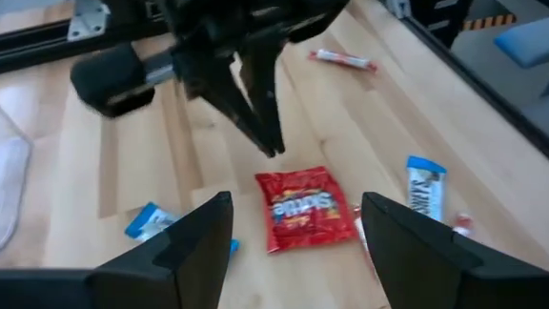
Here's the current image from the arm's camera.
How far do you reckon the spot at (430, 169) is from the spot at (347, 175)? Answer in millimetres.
about 72 millimetres
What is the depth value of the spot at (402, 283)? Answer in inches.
about 3.2 inches
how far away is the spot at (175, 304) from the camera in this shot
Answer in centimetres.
about 5.9 centimetres
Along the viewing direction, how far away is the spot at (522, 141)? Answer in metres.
about 0.292 metres
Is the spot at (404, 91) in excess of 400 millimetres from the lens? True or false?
false
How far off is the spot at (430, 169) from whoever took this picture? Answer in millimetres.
about 272 millimetres
